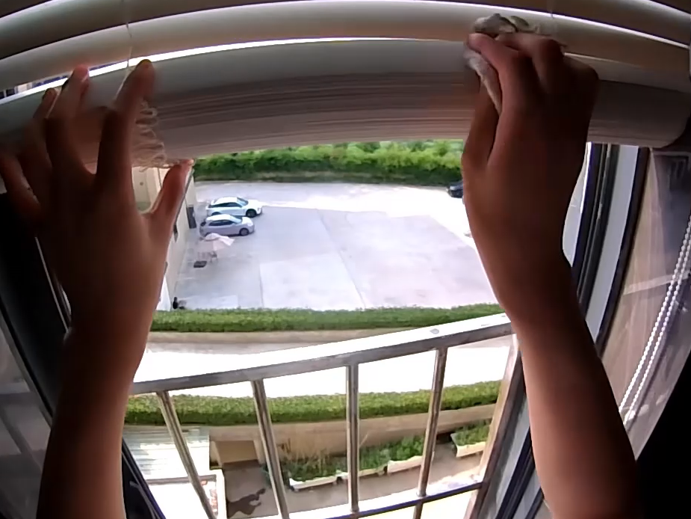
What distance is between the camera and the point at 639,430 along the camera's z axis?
432 millimetres

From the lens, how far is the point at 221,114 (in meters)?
0.281

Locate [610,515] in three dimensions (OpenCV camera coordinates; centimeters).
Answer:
(22.8, 21.6, 29.9)

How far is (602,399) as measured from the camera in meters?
0.293

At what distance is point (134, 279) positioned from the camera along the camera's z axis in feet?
0.859

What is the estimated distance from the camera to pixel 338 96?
284 mm

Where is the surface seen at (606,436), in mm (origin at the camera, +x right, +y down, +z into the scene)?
(201, 134, 292)

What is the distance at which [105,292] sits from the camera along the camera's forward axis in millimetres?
253

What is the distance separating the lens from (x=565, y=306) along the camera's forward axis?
0.900ft

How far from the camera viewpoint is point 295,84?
0.910 feet

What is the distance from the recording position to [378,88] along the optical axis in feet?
0.925
